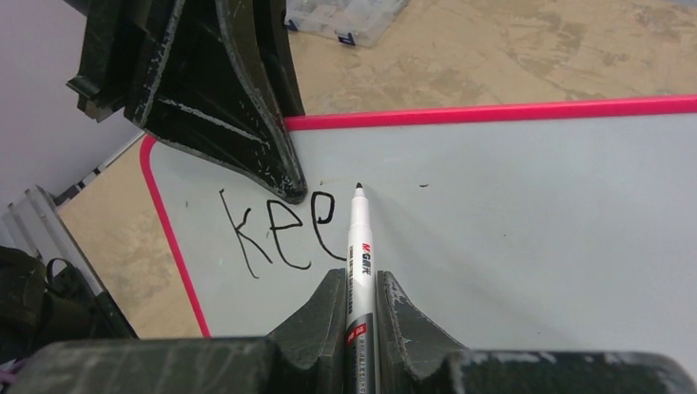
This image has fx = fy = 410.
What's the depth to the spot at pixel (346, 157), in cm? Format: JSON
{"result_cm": 19.6}
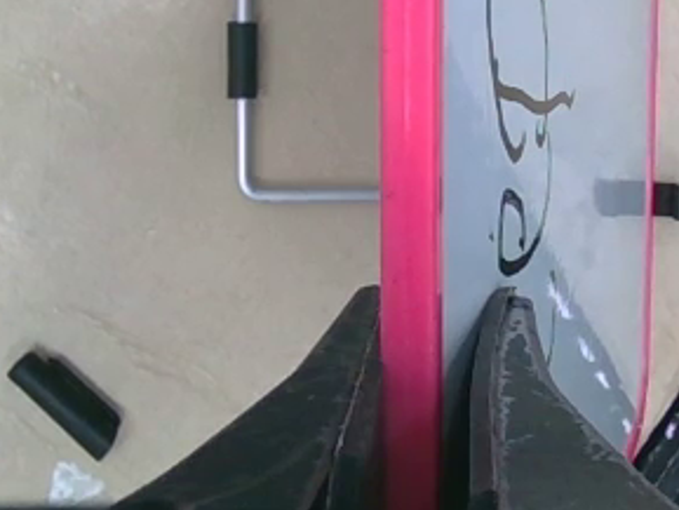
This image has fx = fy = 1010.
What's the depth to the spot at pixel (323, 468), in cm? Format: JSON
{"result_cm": 8.7}
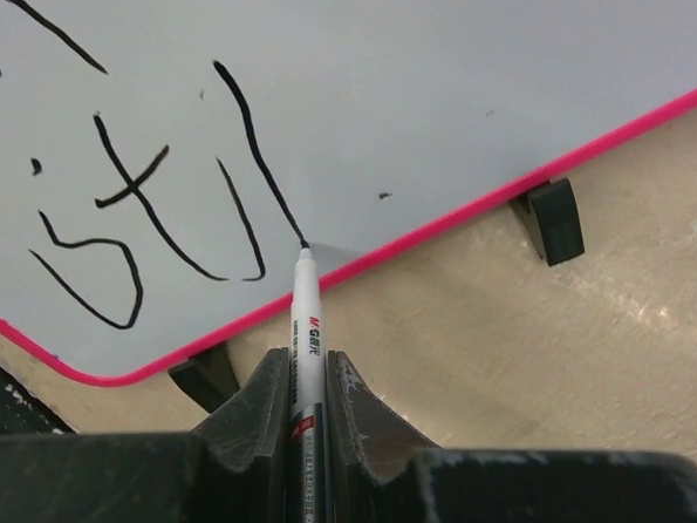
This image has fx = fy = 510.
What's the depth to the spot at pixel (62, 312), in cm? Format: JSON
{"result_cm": 19.8}
